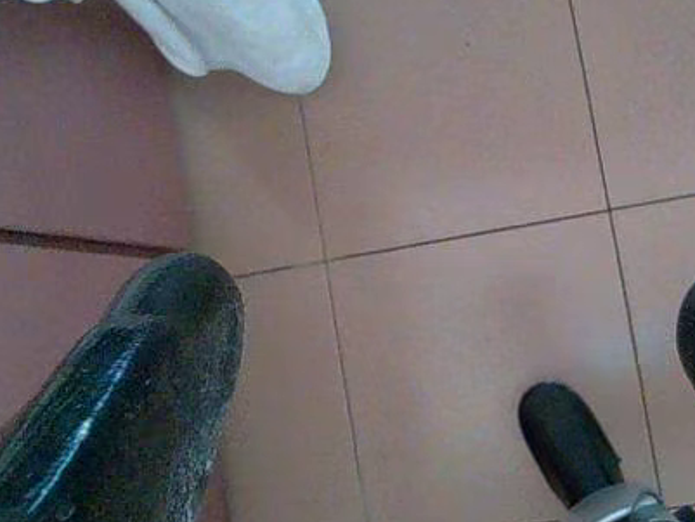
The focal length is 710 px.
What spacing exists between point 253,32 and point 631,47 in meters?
0.364

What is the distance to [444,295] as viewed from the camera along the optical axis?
27.93 inches

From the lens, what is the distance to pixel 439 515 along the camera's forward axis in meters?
0.706

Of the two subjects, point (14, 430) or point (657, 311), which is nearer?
point (14, 430)

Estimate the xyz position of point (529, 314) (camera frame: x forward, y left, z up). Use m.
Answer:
(0.688, -0.180, -0.053)

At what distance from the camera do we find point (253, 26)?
0.589 metres

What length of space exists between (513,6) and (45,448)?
2.355 feet

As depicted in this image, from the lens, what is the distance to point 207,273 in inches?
3.85

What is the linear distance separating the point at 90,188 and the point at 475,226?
0.352 m

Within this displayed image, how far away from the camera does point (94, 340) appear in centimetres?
7.6

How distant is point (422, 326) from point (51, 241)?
13.75 inches

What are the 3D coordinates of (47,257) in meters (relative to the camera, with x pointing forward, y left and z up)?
(0.519, 0.208, 0.003)

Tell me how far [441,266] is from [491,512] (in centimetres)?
24.9

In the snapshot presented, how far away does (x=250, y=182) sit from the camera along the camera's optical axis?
0.762 m

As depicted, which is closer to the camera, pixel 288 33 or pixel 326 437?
pixel 288 33

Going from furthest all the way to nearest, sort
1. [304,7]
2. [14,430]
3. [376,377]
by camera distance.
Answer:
[376,377]
[304,7]
[14,430]

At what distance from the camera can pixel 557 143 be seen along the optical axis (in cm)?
68.4

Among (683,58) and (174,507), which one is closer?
(174,507)

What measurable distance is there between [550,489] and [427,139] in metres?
0.369

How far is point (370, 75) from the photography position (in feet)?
2.401

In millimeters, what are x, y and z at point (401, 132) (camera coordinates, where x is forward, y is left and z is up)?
(722, -56, 131)

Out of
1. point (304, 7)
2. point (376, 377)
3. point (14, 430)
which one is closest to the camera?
point (14, 430)

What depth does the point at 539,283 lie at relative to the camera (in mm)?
686
